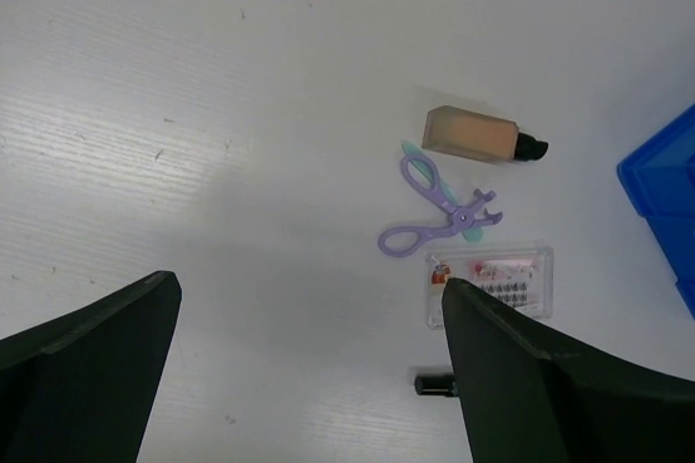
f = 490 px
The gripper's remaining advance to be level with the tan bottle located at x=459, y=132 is 22 centimetres.
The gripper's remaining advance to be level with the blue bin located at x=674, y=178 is 20 centimetres.
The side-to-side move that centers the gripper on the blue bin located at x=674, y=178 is 29 centimetres right.
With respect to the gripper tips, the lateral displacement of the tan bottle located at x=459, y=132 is 11 centimetres right.
